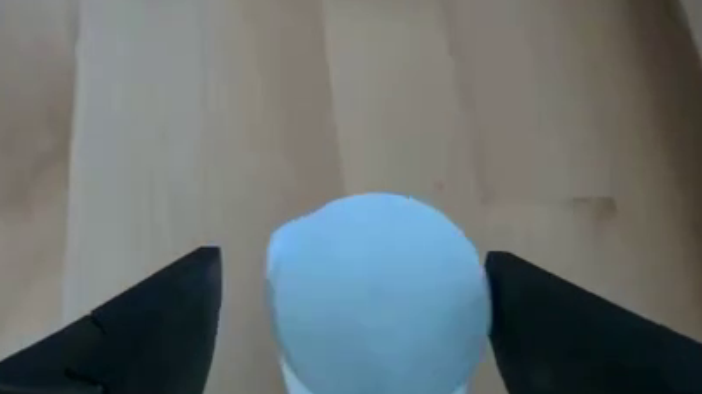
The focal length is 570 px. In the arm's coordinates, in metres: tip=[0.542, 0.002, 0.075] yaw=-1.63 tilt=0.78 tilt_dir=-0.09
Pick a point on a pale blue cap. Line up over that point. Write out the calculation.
Pale blue cap: at (377, 309)
Going straight down, the gripper lands at: (354, 278)
Error right in the picture ≈ 0.003 m
Error up in the picture ≈ -0.007 m
Picture right, in the arm's axes = (cos(yaw), sin(yaw)) = (cos(-1.63), sin(-1.63)) = (-0.059, -0.998)
Picture up, in the arm's axes = (-sin(yaw), cos(yaw)) = (0.998, -0.059)
Move = error right × picture right + error up × picture up = 0.003 × (-0.059, -0.998) + (-0.007) × (0.998, -0.059) = (-0.007, -0.003) m
New position = tip + move = (0.542, 0.002) + (-0.007, -0.003) = (0.535, -0.001) m
Distance to move = √((-0.007)² + (-0.003)²) = 0.008 m
Already lined up (within 0.02 m)? 0.008 < 0.02, so yes
